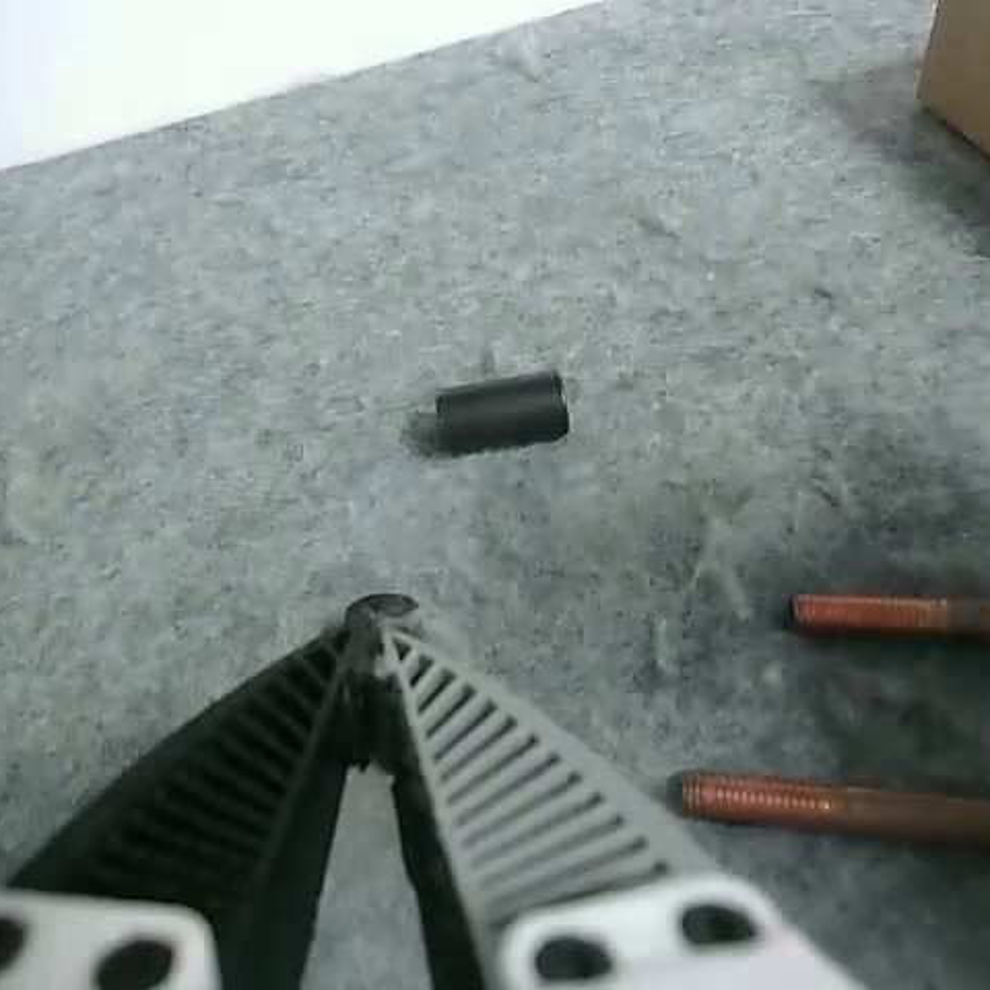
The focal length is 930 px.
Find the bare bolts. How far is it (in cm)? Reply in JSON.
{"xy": [935, 613], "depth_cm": 19.4}
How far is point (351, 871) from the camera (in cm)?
18.9
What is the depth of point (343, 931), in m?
0.182
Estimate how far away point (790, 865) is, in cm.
17.6
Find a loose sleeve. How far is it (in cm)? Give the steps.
Location: (502, 409)
Opposite edges: (435, 424), (565, 404)
Span in the image = √((565 − 435)² + (424 − 404)²) = 132 px
Actual span ≈ 3.5 cm
Depth = focal length × actual span / span in the image = 930 × 3.5 / 132 = 24.7 cm
